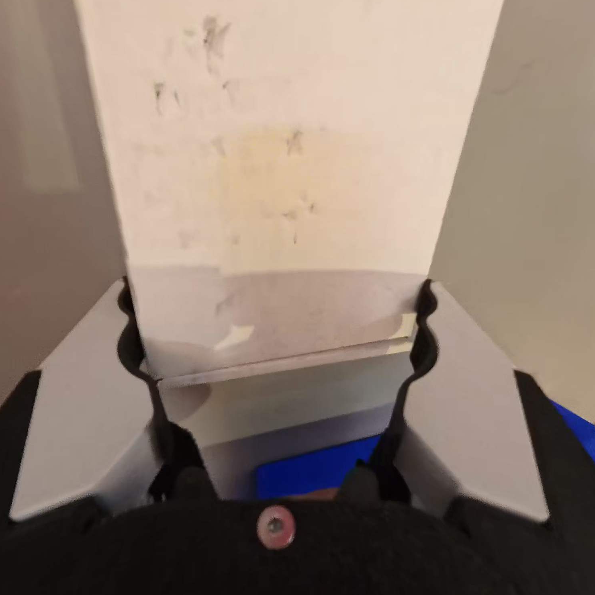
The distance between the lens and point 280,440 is 221 mm.
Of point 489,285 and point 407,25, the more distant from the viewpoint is point 489,285.
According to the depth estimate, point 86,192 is 121 mm from the camera.
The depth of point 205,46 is 73 mm.
